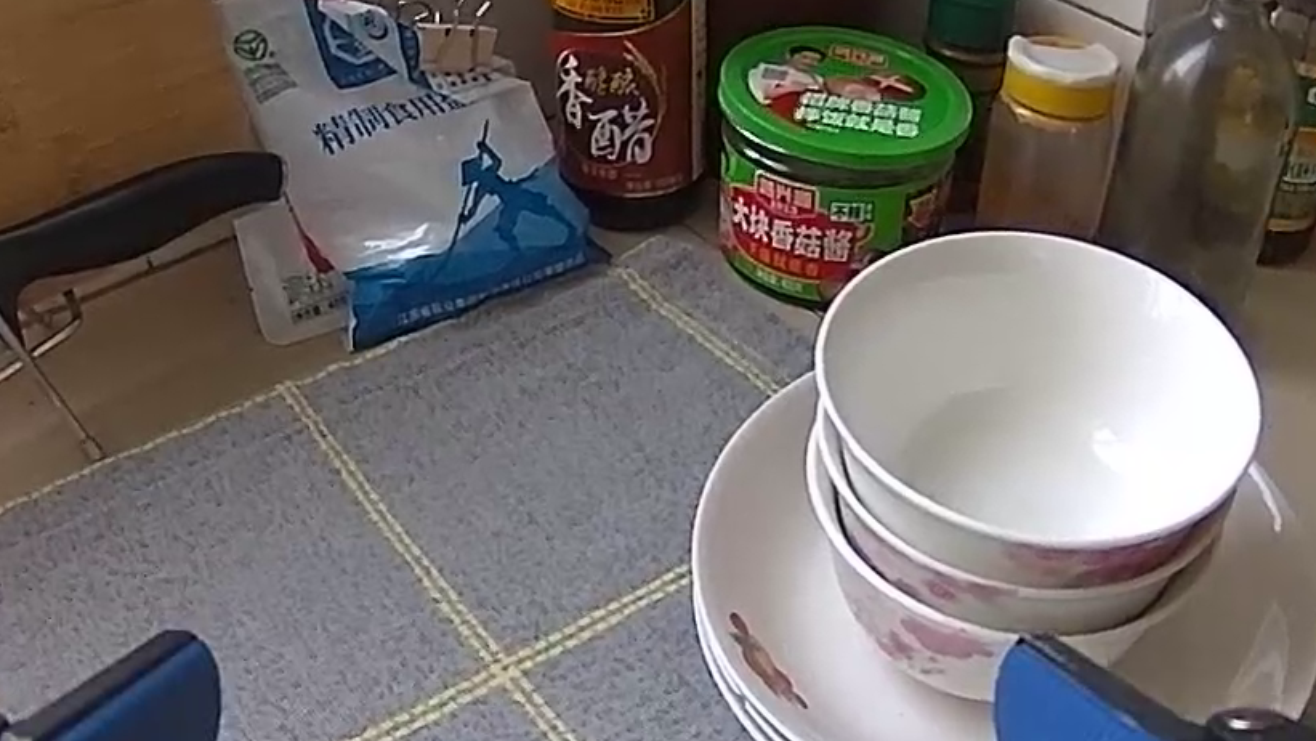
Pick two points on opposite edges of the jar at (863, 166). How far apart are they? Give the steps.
Physical size ≈ 9.3 cm
Edge pixels: (720, 166), (952, 166)
Apparent size = 952 - 720 = 232 px
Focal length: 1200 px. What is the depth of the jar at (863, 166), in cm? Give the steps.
Distance from the camera = focal length * physical size / apparent size = 1200 * 9.3 / 232 = 48.1 cm
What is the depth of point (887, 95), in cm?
46.8
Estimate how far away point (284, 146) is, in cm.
45.7
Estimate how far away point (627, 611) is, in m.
0.363
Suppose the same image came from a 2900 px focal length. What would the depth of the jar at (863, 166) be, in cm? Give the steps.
Distance from the camera = focal length * physical size / apparent size = 2900 * 9.3 / 232 = 116.3 cm
